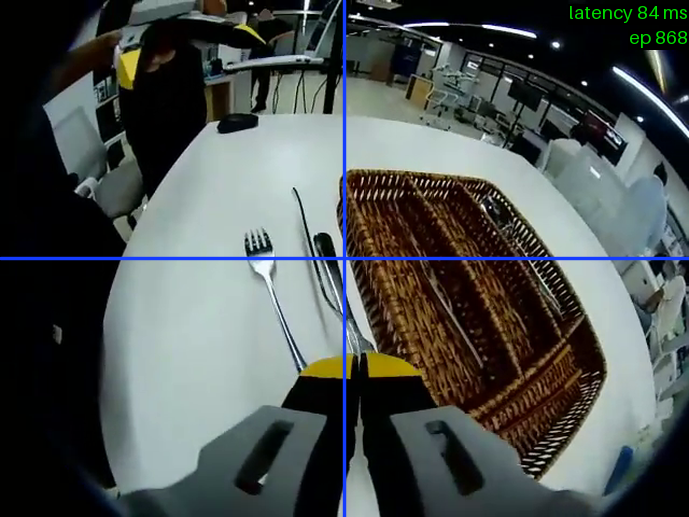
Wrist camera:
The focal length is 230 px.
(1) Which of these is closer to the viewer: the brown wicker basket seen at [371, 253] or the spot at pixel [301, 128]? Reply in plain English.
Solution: The brown wicker basket seen at [371, 253], by the look of it.
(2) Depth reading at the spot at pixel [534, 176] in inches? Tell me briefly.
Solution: Maybe 19.0 inches.
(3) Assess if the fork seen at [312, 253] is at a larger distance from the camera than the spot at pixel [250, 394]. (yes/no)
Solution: yes
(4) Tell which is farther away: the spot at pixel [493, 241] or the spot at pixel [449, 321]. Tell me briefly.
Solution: The spot at pixel [493, 241], by depth.
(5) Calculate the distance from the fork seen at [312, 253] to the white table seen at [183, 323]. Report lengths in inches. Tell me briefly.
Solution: 5.1 inches
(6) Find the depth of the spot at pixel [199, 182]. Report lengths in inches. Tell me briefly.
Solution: 9.2 inches.
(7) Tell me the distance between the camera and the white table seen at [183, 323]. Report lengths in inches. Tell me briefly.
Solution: About 5.3 inches from the camera.
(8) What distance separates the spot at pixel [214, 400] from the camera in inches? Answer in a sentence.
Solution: That's 4.3 inches.
